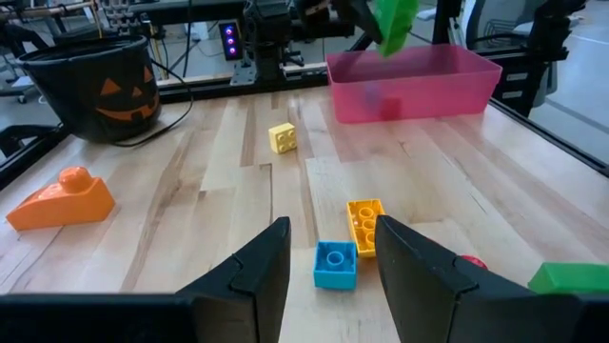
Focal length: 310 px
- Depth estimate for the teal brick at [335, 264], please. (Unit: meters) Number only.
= 0.236
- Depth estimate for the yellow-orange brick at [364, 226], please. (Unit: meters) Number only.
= 0.268
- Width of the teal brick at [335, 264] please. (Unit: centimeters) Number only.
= 3.3
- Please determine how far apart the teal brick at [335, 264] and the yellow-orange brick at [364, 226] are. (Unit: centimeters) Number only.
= 4.9
